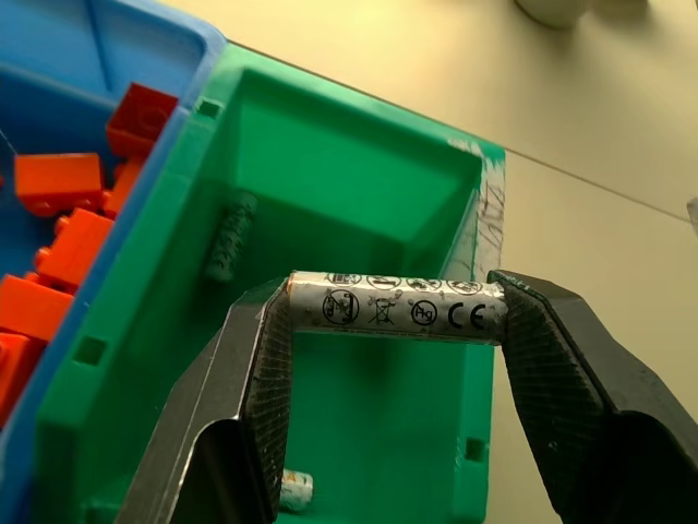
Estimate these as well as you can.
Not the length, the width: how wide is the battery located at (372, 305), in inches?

0.5 inches

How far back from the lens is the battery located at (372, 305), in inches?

3.6 inches

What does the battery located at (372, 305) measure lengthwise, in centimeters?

4.5 centimeters

